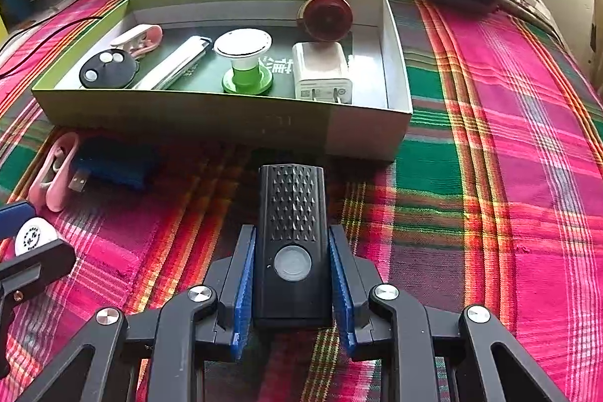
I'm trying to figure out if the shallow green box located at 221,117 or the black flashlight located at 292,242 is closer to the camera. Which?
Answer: That would be the black flashlight.
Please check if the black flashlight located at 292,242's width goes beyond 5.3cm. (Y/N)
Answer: N
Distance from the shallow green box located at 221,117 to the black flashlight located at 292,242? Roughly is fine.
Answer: 7cm or so.
